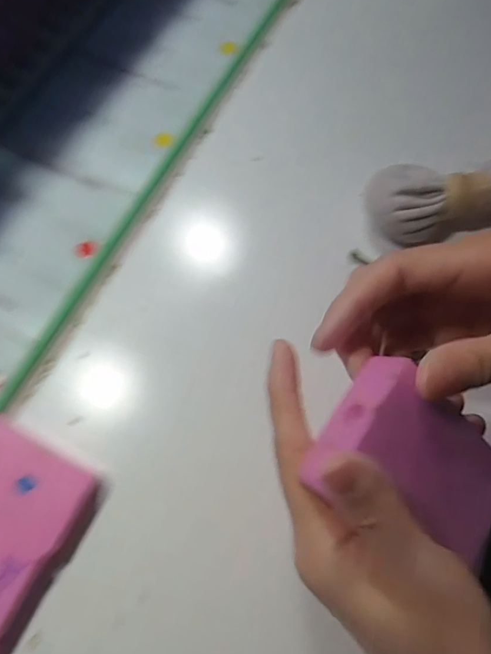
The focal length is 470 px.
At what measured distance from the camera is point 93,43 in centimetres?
35.3

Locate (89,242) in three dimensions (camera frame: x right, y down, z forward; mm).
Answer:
(-99, -54, 295)

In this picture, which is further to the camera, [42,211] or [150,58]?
[150,58]

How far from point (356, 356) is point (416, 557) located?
2.90 inches

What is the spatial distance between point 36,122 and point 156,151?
92 millimetres

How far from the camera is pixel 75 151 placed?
1.058 ft

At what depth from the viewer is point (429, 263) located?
0.179 m

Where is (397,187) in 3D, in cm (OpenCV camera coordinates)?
(8.9, -8.3, 27.7)

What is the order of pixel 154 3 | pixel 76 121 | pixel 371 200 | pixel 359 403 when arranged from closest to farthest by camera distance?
pixel 359 403 → pixel 371 200 → pixel 76 121 → pixel 154 3

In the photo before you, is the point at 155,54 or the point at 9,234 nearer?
the point at 9,234

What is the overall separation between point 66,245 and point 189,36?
191 mm

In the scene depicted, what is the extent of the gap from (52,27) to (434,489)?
1.352ft

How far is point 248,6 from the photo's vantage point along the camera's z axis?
355 millimetres

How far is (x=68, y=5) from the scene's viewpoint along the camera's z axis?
14.23 inches

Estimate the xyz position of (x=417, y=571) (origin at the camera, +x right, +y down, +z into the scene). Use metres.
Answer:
(0.053, 0.075, 0.148)

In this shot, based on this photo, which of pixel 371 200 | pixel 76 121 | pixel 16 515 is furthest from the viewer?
pixel 76 121

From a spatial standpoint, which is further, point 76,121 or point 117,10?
point 117,10

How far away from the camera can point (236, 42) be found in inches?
13.74

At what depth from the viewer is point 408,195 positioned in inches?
10.83

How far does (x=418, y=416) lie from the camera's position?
0.554ft

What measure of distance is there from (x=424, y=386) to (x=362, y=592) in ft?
0.236

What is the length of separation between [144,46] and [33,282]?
202 millimetres

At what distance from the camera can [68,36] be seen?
14.21 inches
